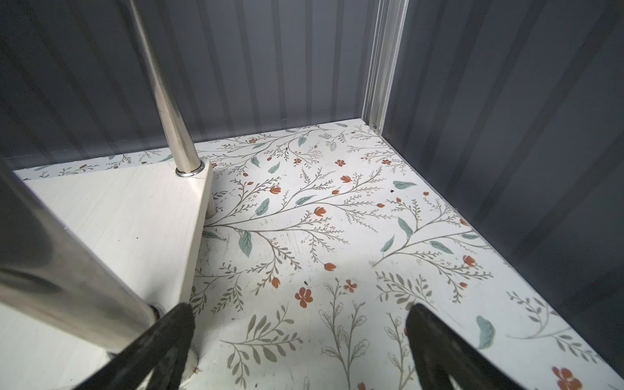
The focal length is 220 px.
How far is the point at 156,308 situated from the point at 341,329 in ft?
0.46

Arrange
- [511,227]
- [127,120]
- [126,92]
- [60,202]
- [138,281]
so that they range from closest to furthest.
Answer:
[138,281] < [60,202] < [511,227] < [126,92] < [127,120]

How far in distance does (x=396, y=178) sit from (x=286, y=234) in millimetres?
185

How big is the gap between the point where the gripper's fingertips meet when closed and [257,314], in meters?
0.12

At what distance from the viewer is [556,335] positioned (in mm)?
176

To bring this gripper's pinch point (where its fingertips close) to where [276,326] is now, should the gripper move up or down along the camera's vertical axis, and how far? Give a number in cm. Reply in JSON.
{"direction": "down", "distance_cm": 6.0}

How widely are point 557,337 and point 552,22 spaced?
0.25m

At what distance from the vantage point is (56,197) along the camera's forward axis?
22.0 centimetres

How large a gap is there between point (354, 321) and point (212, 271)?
0.15m

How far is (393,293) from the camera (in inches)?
8.06

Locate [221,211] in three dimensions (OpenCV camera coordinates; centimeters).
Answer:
(-10.5, 2.6, 29.1)

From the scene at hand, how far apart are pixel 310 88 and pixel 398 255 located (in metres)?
0.34

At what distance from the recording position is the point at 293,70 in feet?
1.37

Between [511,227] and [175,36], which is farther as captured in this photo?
[175,36]

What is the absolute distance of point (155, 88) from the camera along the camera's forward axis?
0.19 m

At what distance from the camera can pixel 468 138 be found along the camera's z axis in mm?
292

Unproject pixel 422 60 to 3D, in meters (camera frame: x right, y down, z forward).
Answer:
(0.195, -0.195, 0.350)

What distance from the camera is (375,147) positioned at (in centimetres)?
38.8

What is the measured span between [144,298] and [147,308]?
0.02 m

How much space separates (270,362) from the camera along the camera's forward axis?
0.560 feet

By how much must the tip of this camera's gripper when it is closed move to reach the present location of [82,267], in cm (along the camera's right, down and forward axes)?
(-8.7, -2.1, -0.7)

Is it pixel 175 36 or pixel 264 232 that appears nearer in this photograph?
pixel 264 232

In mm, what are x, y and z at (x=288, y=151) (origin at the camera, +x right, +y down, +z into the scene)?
(-23, -64, 386)

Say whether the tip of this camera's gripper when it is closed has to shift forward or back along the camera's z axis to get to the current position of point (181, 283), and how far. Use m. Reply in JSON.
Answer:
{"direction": "forward", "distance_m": 0.056}

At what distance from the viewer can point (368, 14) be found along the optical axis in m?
0.39

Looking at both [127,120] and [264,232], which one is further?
[127,120]

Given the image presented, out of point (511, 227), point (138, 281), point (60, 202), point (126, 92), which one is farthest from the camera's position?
point (126, 92)
